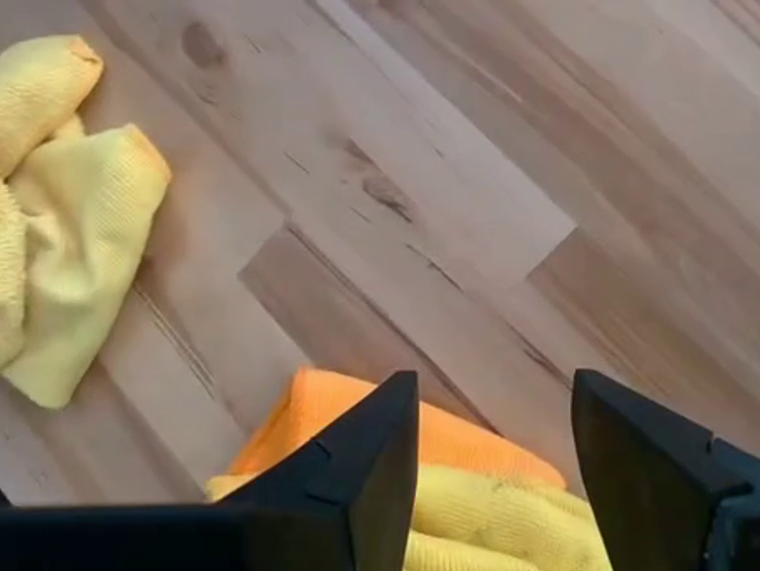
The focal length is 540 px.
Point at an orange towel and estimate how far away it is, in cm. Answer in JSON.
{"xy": [459, 446], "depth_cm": 22.4}
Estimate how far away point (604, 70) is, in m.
0.236
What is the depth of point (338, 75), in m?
0.262
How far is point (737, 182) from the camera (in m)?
0.224
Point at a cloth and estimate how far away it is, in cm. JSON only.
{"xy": [37, 193], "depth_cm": 26.6}
